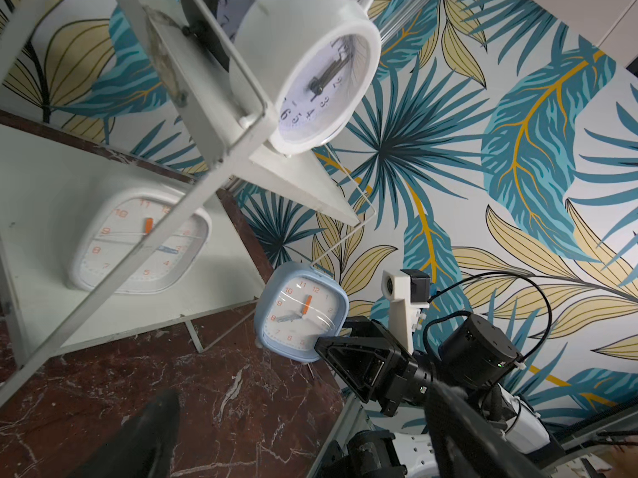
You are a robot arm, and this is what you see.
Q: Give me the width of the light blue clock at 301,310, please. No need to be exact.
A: 10 cm.
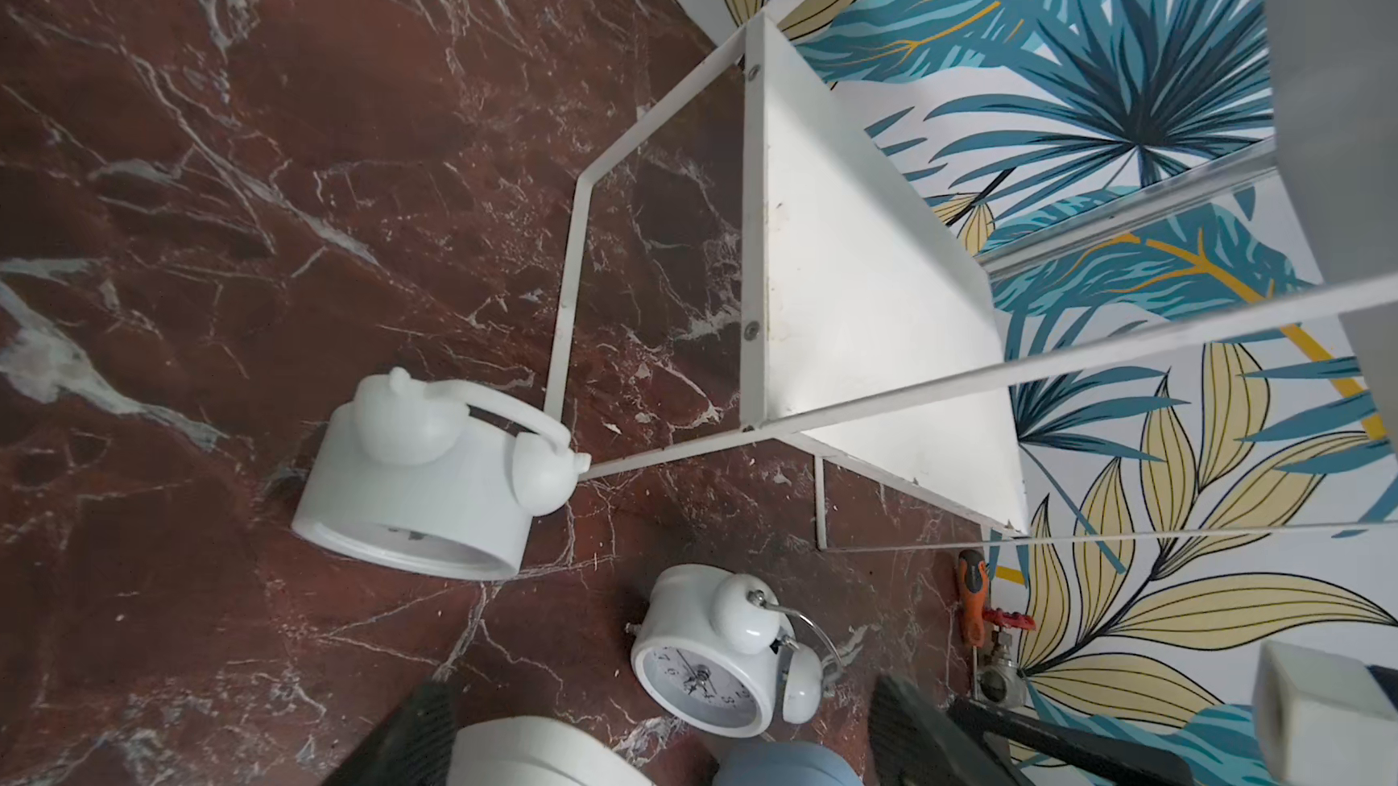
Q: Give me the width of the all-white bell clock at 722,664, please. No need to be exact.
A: 10 cm.
